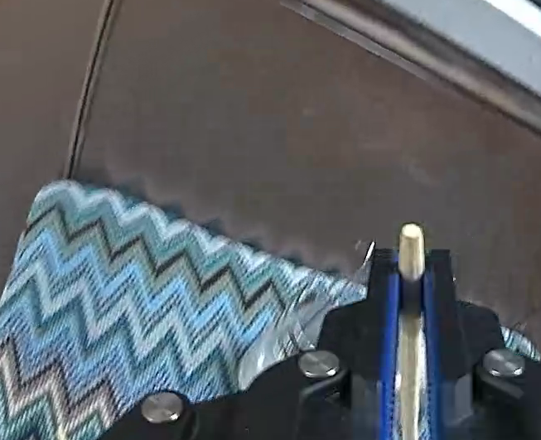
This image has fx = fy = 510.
Tell me how far into the scene the zigzag cloth located at (105, 285) sits, measured from the camera.
(A) 967 millimeters (B) 2126 millimeters (C) 4674 millimeters (D) 440 millimeters
=> D
Tell me how far into the scene the pale wooden chopstick located at (409, 260) sits, measured from the camera.
(A) 30 millimeters (B) 15 millimeters (C) 60 millimeters (D) 117 millimeters
=> D
Tell me how far into the scene the surface at (320, 227) sits, measured from the camera.
(A) 4196 millimeters (B) 1029 millimeters (C) 2078 millimeters (D) 510 millimeters
=> D
Tell me how far into the scene the surface at (44, 24) sits, measured from the camera.
(A) 392 millimeters (B) 682 millimeters
=> A
Tell me how far into the scene the surface at (528, 220) sits, measured from the camera.
(A) 250 millimeters (B) 465 millimeters (C) 134 millimeters (D) 72 millimeters
=> B
